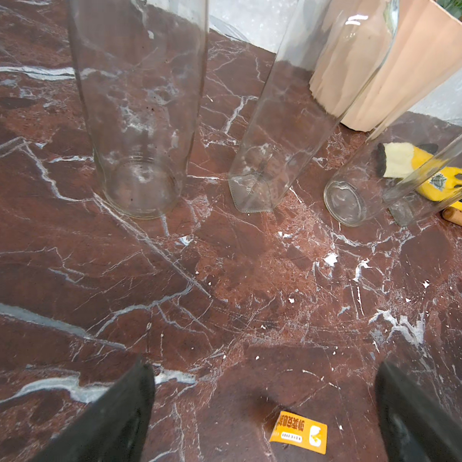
(1) Along the gripper frame's vertical axis, how far is the orange label from where the gripper points in centimeters? Answer in a sentence.
Solution: Relative to where the jaws point in the wrist view, the orange label is 15.9 centimetres down.
(2) What is the depth value of the orange label in centimeters? Answer in a sentence.
Solution: The camera sees the orange label at a depth of 22.3 centimetres.
(3) Would you say the orange label is left or right of the gripper? Answer in a sentence.
Solution: To reach the orange label, the hand has to go right.
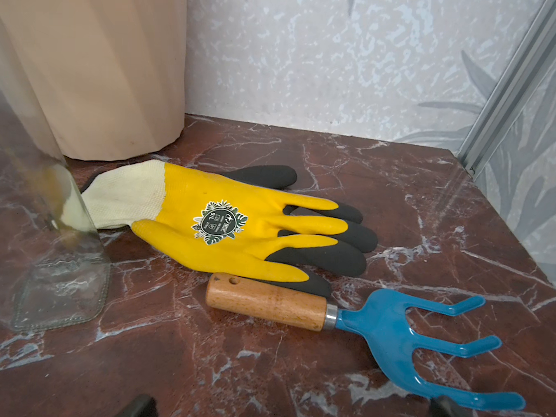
(4) Along the gripper frame's vertical axis, how far is the glove from where the gripper points in centimeters? Answer in a sentence.
Solution: Relative to where the jaws point in the wrist view, the glove is 0.3 centimetres up.
(5) What is the depth value of the glove in centimeters? Answer in a sentence.
Solution: The camera sees the glove at a depth of 22.8 centimetres.
(6) Would you say the glove is left or right of the gripper? Answer in a sentence.
Solution: To reach the glove, the hand has to go left.
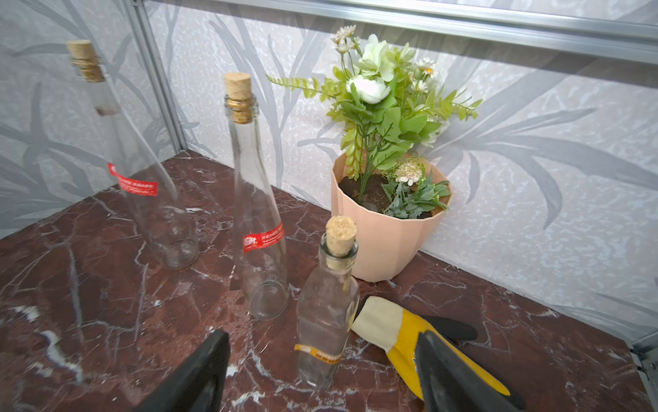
(7) Along the gripper frame's vertical axis, how far is the cork at x=341, y=226 from where the gripper points in centimeters? Answer in a sentence.
Solution: Relative to where the jaws point in the wrist view, the cork at x=341, y=226 is 0.2 centimetres up.
(8) What is the depth value of the orange label at x=257, y=241 in centimeters? Answer in a sentence.
Solution: The camera sees the orange label at x=257, y=241 at a depth of 27.4 centimetres.
(9) Would you say the orange label at x=257, y=241 is left or right of the gripper? Answer in a sentence.
Solution: To reach the orange label at x=257, y=241, the hand has to go left.
